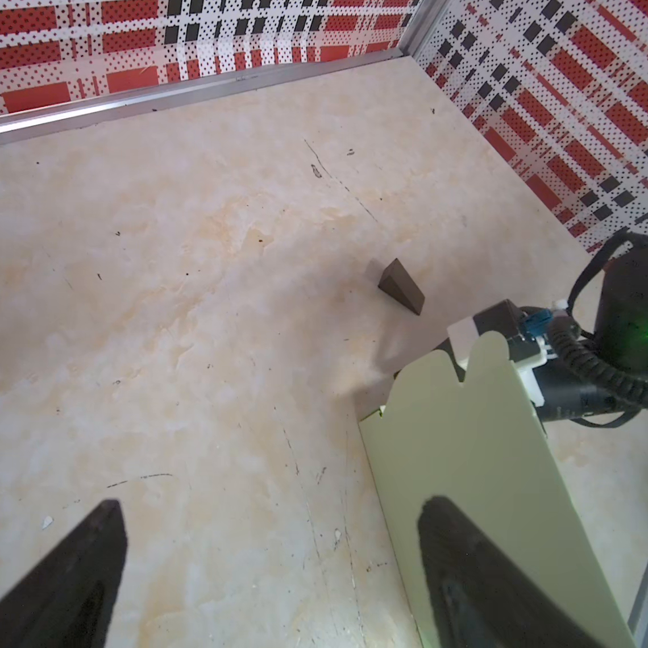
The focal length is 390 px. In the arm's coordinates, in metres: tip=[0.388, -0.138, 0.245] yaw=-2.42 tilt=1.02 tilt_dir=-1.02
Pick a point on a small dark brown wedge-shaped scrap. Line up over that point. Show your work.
Small dark brown wedge-shaped scrap: pixel (401, 293)
Spot straight below the gripper: (182, 539)
Offset right in the picture ≈ 0.220 m
Offset up in the picture ≈ 0.230 m
Picture right, in the arm's axes = (cos(yaw), sin(yaw)) = (cos(-2.42), sin(-2.42)) = (-0.751, -0.661)
Picture up, in the arm's axes = (-sin(yaw), cos(yaw)) = (0.661, -0.751)
Move = offset right · picture right + offset up · picture up = 0.220 · (-0.751, -0.661) + 0.230 · (0.661, -0.751) = (-0.013, -0.318) m
Goal = tip + move = (0.388, -0.138) + (-0.013, -0.318) = (0.375, -0.456) m
Length of the move = √((-0.013)² + (-0.318)²) = 0.318 m
Already lined up (within 0.02 m)? 0.318 ≥ 0.02, so no
